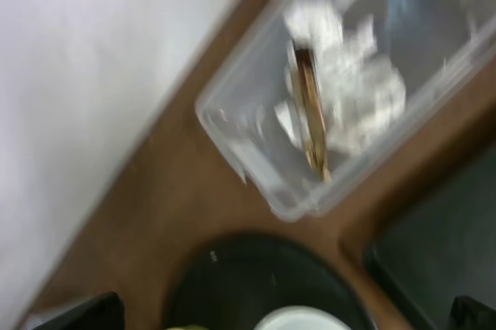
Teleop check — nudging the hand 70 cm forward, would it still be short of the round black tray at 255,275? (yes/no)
No
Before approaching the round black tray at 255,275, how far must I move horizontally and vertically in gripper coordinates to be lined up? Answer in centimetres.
4.3 cm to the left / 25.5 cm down
